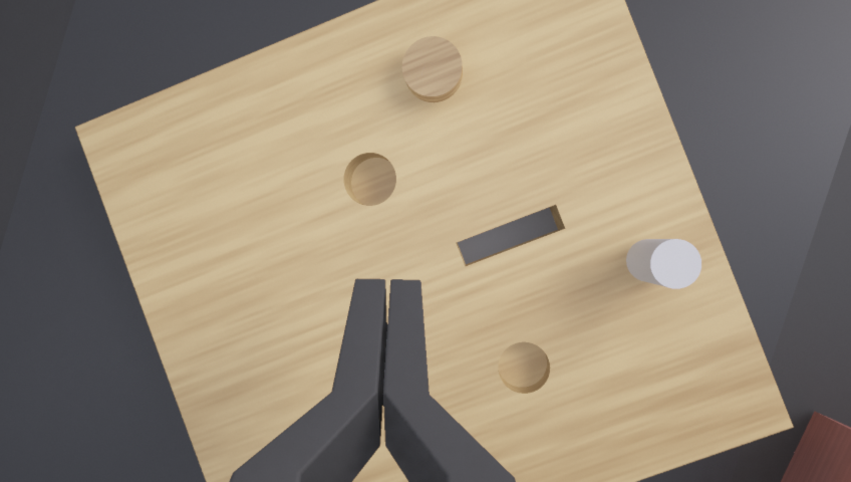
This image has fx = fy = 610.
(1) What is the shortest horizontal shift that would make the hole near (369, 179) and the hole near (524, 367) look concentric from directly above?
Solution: 8 cm
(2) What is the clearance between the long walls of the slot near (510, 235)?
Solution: 1 cm
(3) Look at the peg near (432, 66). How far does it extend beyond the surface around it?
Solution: 1 cm
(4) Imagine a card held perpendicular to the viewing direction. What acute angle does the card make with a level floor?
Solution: 4°
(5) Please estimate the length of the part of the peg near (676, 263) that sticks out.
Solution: 3 cm
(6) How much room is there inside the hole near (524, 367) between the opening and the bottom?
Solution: 1 cm
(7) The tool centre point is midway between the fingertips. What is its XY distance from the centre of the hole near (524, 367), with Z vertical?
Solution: 5 cm
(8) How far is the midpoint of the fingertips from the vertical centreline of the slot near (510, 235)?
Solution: 4 cm
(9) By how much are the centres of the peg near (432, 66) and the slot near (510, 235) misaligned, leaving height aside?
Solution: 6 cm
